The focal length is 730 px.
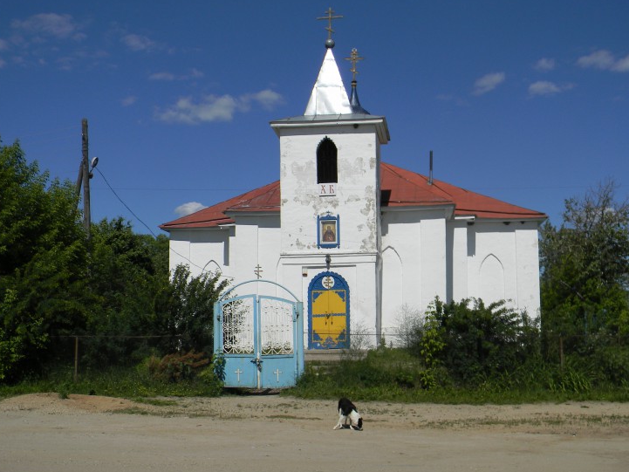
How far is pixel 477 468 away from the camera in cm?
919

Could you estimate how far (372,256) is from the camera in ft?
81.9

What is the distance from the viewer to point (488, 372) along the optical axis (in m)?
16.8

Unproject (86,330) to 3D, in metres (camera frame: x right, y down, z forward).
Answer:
(-5.77, 2.39, 18.74)

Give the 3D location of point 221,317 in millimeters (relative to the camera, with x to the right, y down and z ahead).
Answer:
(-2264, 1970, 17869)

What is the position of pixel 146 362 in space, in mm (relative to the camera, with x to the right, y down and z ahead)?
(-4049, 3044, 17744)

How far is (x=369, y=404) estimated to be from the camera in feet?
52.1

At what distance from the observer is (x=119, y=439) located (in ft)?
38.0

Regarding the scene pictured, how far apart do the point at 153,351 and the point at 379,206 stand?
11.1 m

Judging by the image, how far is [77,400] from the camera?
1579 centimetres

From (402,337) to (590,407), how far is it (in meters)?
7.47

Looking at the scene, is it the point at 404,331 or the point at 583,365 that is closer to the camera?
the point at 583,365

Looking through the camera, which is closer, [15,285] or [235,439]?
[235,439]

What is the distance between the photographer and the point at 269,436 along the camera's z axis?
11.9 metres

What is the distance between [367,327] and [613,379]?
9473mm

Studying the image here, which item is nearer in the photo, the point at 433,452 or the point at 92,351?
the point at 433,452

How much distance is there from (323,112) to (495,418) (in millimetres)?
15322

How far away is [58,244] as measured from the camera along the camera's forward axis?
22.0m

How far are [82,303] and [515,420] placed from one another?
11.1 metres

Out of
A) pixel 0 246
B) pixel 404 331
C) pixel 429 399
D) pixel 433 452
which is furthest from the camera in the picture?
pixel 404 331

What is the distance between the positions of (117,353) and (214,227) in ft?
39.4

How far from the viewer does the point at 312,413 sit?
48.8 ft

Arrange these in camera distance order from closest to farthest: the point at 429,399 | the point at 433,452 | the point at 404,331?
the point at 433,452, the point at 429,399, the point at 404,331
